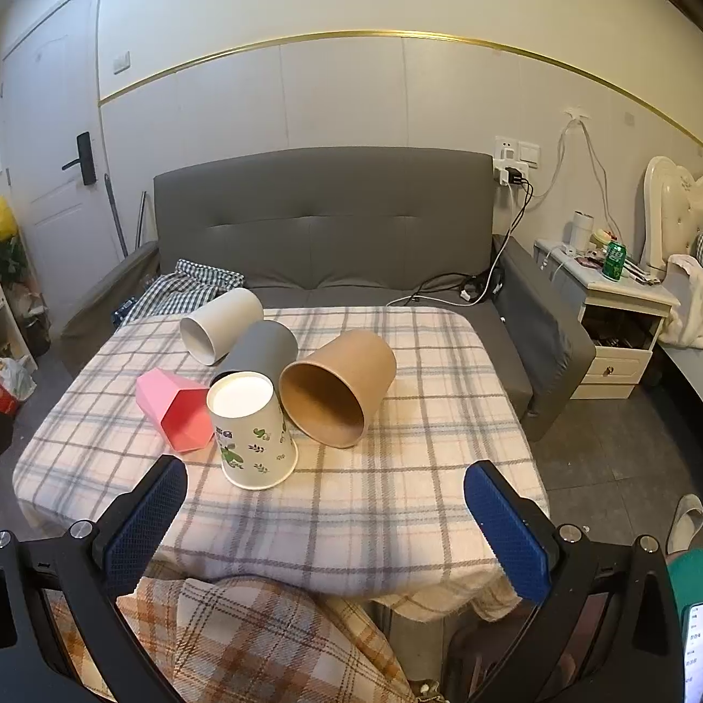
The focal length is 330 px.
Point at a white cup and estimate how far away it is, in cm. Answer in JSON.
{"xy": [219, 325], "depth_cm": 39.1}
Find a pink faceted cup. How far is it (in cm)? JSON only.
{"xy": [173, 406], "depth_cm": 27.0}
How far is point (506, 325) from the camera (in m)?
0.836
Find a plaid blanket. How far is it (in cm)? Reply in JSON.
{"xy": [246, 638], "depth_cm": 13.9}
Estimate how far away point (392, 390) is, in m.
0.360
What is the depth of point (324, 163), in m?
0.875
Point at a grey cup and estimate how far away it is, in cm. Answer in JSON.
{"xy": [263, 346], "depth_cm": 32.6}
